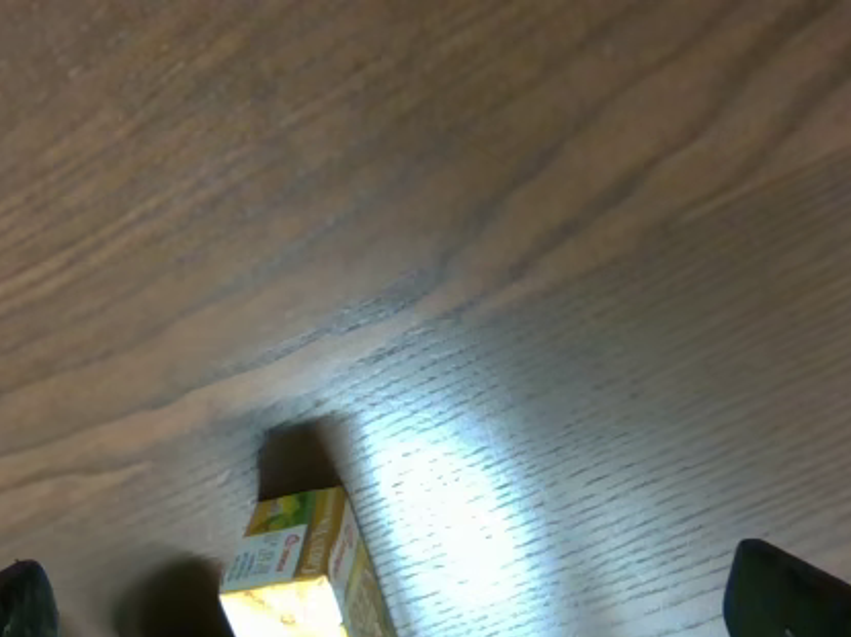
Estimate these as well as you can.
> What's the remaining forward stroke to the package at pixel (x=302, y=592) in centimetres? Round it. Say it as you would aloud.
Nine centimetres.
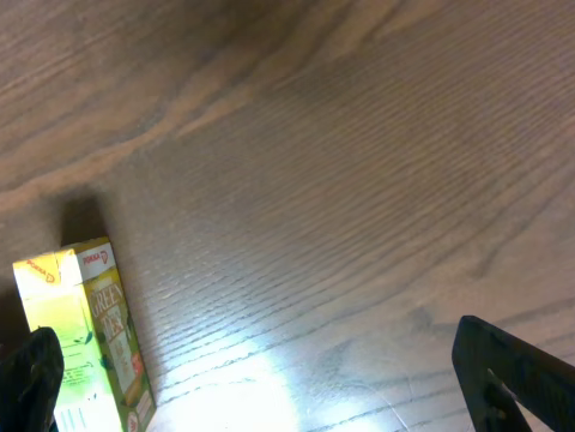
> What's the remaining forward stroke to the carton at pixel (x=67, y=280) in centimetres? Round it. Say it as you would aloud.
Eleven centimetres.
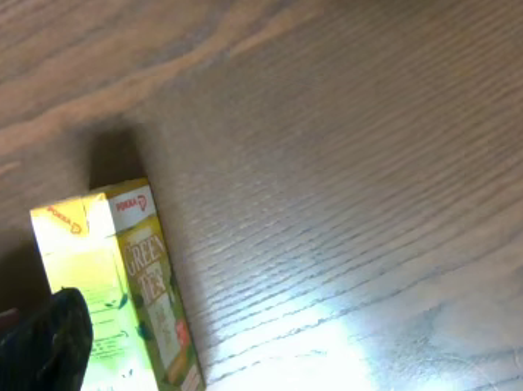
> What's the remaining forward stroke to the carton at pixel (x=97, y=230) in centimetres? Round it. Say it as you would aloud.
Eleven centimetres.
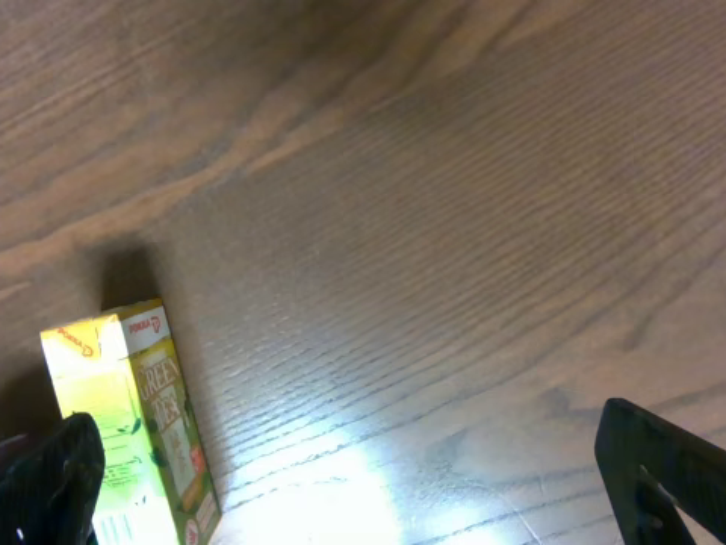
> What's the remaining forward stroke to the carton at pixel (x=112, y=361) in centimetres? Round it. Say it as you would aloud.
Eleven centimetres.
